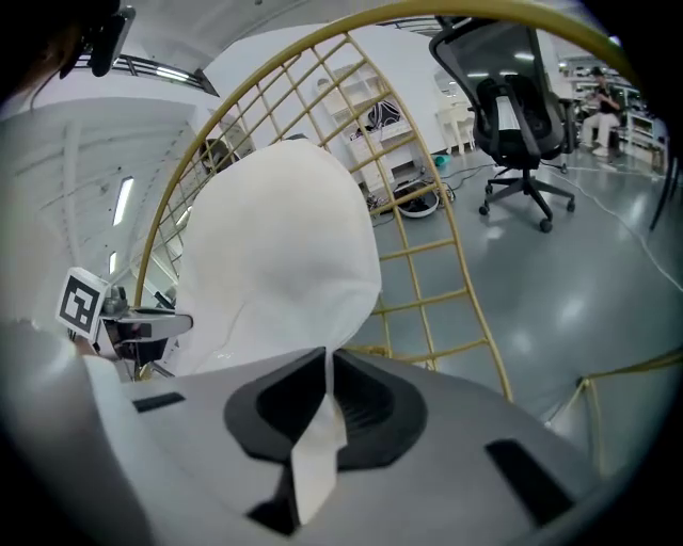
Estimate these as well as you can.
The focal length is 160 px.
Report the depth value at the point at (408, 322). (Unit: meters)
0.576 m.

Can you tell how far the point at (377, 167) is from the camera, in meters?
1.907 m.

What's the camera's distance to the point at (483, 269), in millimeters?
535 mm.

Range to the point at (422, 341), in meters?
0.501 m.

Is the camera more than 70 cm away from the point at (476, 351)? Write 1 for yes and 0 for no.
0

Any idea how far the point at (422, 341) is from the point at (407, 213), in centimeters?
91.1 cm.

